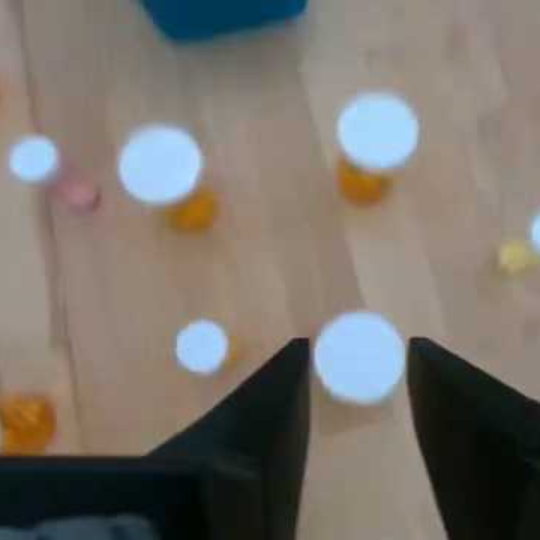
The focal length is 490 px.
[request] Does the extended centerline of the gripper come within 3 cm of the white cap seen at (360, 347)?
[reply] nope
[request] Tell me how much farther the gripper must advance to line up with the white cap seen at (360, 347). Round it.
[reply] About 11 cm, forward only.
